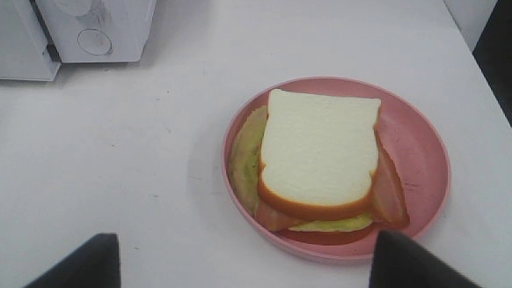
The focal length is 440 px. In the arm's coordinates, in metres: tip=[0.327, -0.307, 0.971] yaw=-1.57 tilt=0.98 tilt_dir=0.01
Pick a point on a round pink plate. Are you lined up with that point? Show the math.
Round pink plate: at (424, 157)
Going straight down, the gripper lands: below the image
Gap right in the image ≈ 0.173 m
Gap up in the image ≈ 0.194 m
Image right, in the arm's axes = (cos(yaw), sin(yaw)) = (cos(-1.57), sin(-1.57)) = (0.001, -1.000)
Image up, in the arm's axes = (-sin(yaw), cos(yaw)) = (1.000, 0.001)
Move = gap right × image right + gap up × image up = 0.173 × (0.001, -1.000) + 0.194 × (1.000, 0.001) = (0.194, -0.173) m
Goal = tip + move = (0.327, -0.307) + (0.194, -0.173) = (0.521, -0.480) m
Distance to move = √(0.194² + (-0.173)²) = 0.260 m
Lined up (within 0.02 m)? 0.260 ≥ 0.02, so no
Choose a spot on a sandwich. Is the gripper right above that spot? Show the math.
Sandwich: at (316, 153)
Going straight down, the gripper lands: below the image
Gap right in the image ≈ 0.062 m
Gap up in the image ≈ 0.172 m
Image right, in the arm's axes = (cos(yaw), sin(yaw)) = (cos(-1.57), sin(-1.57)) = (0.001, -1.000)
Image up, in the arm's axes = (-sin(yaw), cos(yaw)) = (1.000, 0.001)
Move = gap right × image right + gap up × image up = 0.062 × (0.001, -1.000) + 0.172 × (1.000, 0.001) = (0.172, -0.062) m
Goal = tip + move = (0.327, -0.307) + (0.172, -0.062) = (0.499, -0.369) m
Distance to move = √(0.172² + (-0.062)²) = 0.183 m
Lined up (within 0.02 m)? 0.183 ≥ 0.02, so no
